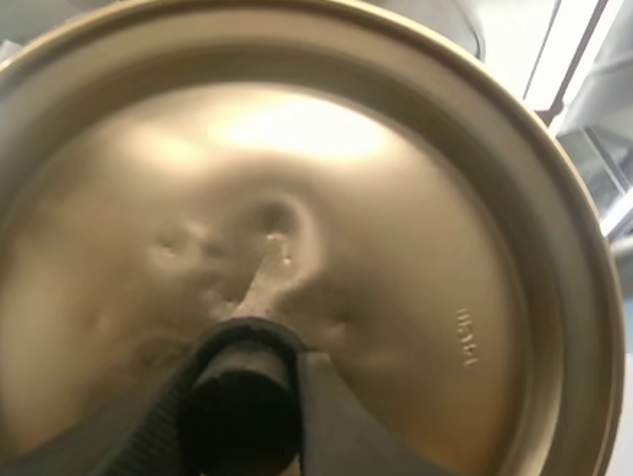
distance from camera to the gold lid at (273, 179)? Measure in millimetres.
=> Approximately 140 mm.
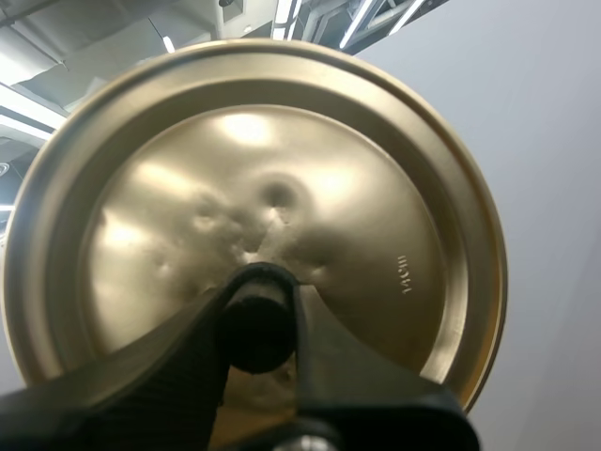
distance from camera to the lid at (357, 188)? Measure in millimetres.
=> Approximately 140 mm.
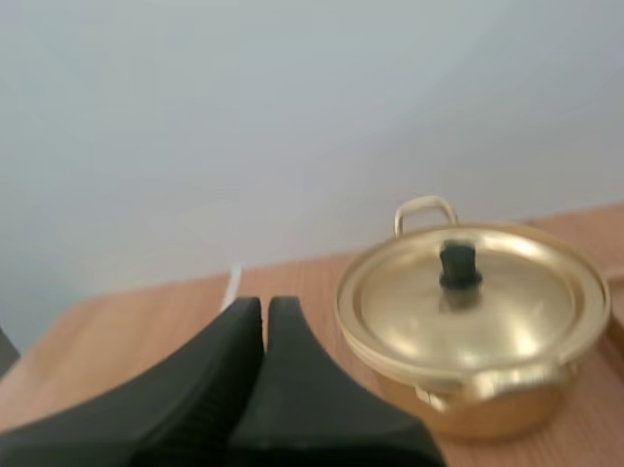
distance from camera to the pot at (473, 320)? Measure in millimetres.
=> Approximately 264 mm.
